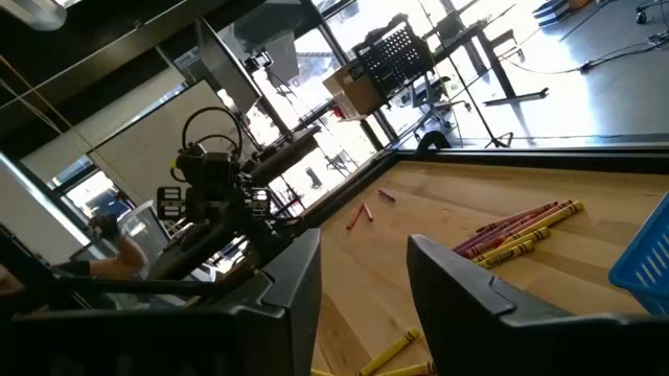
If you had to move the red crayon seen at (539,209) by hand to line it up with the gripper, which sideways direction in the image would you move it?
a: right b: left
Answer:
b
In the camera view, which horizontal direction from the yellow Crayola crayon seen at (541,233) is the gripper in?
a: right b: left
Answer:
b
